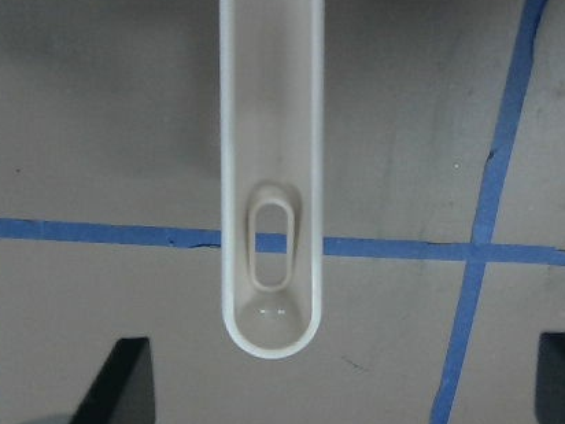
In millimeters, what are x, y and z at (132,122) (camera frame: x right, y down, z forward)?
(-63, -38, 271)

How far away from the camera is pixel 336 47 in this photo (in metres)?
0.257

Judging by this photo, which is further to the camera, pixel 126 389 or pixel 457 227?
pixel 457 227

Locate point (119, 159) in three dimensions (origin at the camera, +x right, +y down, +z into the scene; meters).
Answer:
(-0.070, -0.023, 0.279)

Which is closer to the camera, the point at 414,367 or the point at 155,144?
the point at 155,144

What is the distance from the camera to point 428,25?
0.832 ft

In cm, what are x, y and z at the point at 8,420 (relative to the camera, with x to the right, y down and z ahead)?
(-14.5, 11.0, 34.7)

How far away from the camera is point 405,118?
27.2 cm

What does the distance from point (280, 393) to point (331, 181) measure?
0.125 metres

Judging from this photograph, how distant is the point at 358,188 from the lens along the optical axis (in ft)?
0.943

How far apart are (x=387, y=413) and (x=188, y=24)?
0.228 meters

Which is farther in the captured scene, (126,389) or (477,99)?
(477,99)

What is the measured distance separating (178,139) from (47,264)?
90mm

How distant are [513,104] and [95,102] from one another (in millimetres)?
176

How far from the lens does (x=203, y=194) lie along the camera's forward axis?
0.287m

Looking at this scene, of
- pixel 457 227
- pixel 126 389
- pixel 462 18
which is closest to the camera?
pixel 126 389

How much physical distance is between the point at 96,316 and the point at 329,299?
0.373 ft

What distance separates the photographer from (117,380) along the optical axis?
0.122 metres

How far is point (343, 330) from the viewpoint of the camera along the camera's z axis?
32.4cm

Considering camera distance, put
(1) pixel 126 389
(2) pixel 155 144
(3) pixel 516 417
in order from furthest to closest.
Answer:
(3) pixel 516 417
(2) pixel 155 144
(1) pixel 126 389

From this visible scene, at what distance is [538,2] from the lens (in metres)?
0.250

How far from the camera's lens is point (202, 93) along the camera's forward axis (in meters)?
0.266

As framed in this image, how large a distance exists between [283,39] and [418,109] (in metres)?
0.102
